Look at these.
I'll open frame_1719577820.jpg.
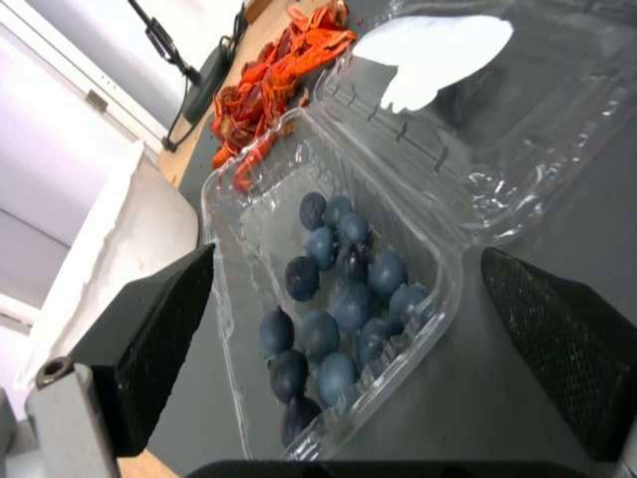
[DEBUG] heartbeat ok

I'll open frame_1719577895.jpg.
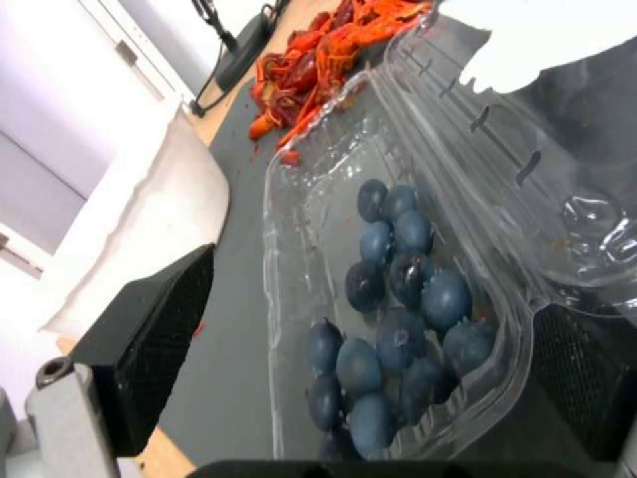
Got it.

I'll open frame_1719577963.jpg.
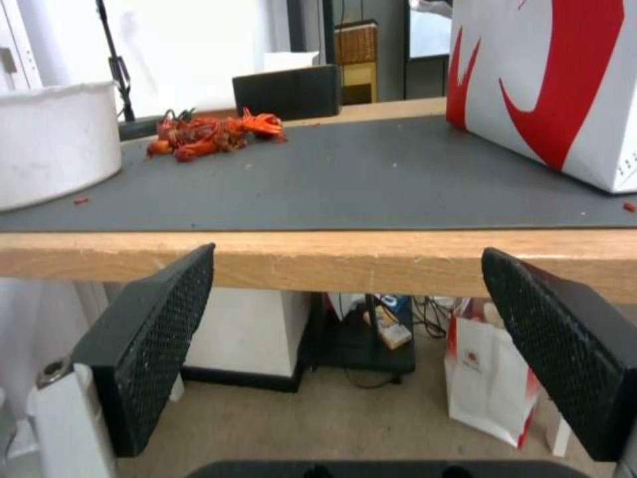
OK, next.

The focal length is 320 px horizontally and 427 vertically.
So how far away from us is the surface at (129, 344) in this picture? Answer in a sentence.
The camera is 7.2 cm from the surface at (129, 344).
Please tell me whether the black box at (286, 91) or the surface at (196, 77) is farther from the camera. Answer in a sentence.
The surface at (196, 77) is the more distant one.
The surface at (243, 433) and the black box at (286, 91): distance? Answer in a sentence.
I'd say 83.5 cm.
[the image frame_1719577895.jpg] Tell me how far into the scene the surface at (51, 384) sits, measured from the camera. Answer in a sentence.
That's 6.1 cm.
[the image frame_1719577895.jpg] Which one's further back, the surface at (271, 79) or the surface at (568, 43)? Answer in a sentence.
That would be the surface at (271, 79).
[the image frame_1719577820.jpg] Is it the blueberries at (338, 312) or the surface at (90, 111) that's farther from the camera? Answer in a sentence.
My answer is the surface at (90, 111).
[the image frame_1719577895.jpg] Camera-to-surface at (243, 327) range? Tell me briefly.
Depth: 24.3 cm.
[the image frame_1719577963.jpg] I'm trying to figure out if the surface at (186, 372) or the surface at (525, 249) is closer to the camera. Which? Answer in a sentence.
It's the surface at (525, 249).
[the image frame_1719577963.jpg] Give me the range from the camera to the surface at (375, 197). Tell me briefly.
Roughly 27.4 cm.
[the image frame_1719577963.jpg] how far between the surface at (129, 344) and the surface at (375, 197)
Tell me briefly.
Roughly 22.6 cm.
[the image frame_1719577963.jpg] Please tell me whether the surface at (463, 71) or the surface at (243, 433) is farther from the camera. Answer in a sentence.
The surface at (243, 433) lies farther out.
